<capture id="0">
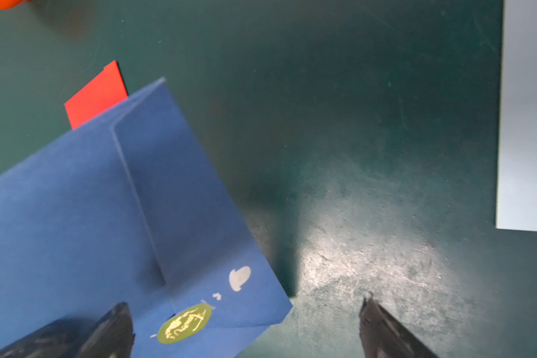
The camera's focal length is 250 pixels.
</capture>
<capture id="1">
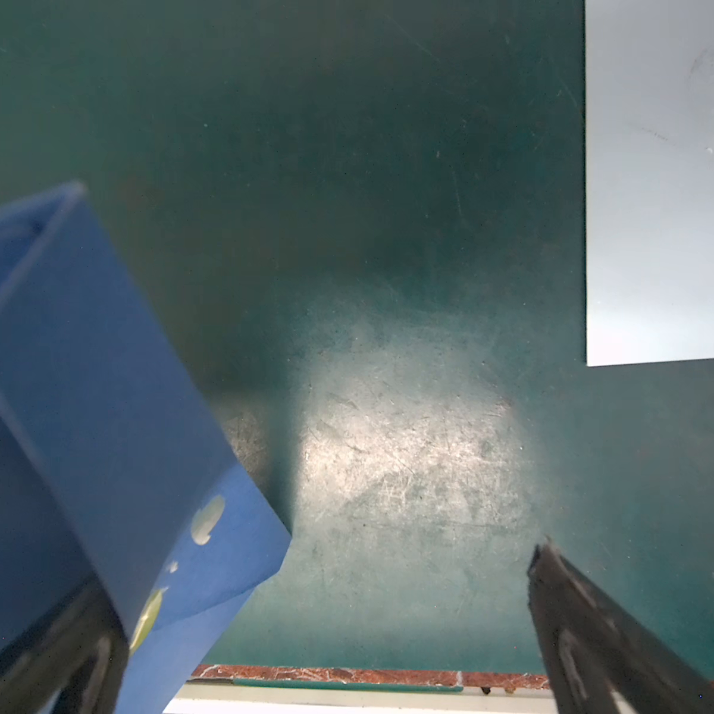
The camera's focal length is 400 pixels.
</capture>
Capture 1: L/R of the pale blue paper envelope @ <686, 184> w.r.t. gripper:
Right
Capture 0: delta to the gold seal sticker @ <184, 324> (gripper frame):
Left by 3.1 centimetres / down by 3.8 centimetres / forward by 2.4 centimetres
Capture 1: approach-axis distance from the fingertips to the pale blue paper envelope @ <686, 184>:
12.3 centimetres
